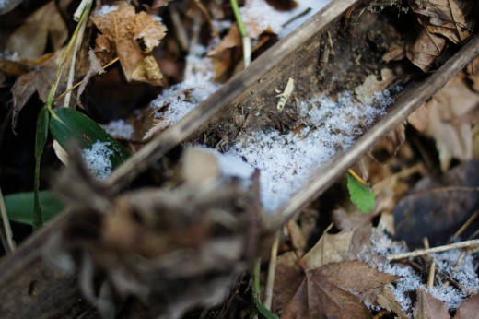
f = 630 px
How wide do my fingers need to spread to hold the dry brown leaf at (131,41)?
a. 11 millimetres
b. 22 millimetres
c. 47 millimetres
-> c
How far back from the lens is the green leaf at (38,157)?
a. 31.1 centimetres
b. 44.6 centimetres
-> b
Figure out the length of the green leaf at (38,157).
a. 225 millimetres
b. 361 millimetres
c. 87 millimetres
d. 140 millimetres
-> c
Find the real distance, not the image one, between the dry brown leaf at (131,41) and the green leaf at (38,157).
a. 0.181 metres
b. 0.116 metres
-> b
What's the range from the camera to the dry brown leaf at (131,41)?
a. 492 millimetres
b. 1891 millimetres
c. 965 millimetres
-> a
